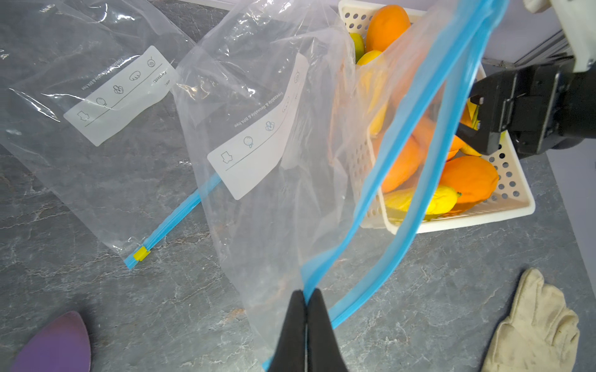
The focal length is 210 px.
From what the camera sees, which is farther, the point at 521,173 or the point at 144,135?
the point at 521,173

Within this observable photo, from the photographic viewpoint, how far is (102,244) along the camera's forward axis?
249mm

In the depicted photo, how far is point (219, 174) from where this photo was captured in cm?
29.4

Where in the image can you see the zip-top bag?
(274,209)

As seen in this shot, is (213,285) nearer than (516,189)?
Yes

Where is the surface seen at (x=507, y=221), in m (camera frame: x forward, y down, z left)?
(0.398, 0.067, -0.394)

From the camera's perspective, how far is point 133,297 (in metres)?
0.243

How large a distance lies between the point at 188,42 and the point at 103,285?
344 millimetres

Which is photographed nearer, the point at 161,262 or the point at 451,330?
the point at 161,262

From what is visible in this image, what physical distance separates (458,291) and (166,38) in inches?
23.71

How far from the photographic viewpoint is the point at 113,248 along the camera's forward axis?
250mm

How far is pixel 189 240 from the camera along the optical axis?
270mm

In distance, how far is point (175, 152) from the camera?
11.50 inches

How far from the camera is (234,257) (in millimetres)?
276

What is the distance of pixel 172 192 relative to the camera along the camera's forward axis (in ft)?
0.916

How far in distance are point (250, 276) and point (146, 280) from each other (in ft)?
0.401

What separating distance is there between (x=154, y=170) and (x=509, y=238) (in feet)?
1.983

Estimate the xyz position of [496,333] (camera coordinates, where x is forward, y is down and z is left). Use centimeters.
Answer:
(32.6, 22.0, -30.6)
